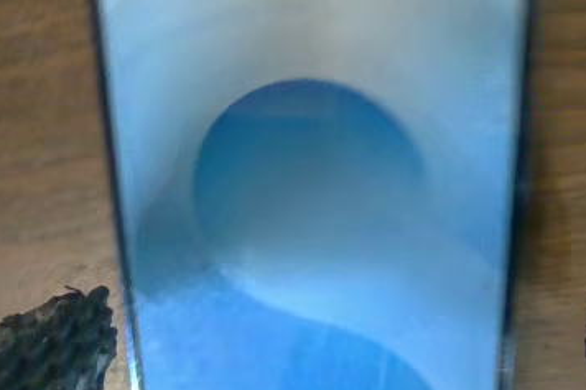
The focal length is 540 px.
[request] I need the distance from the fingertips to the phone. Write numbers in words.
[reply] Five centimetres
